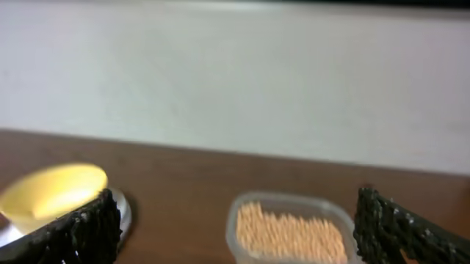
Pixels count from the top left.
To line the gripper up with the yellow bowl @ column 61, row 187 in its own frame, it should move 26.5 cm left and 15.8 cm down.
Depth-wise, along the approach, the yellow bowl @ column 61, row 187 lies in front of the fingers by 22.0 cm.
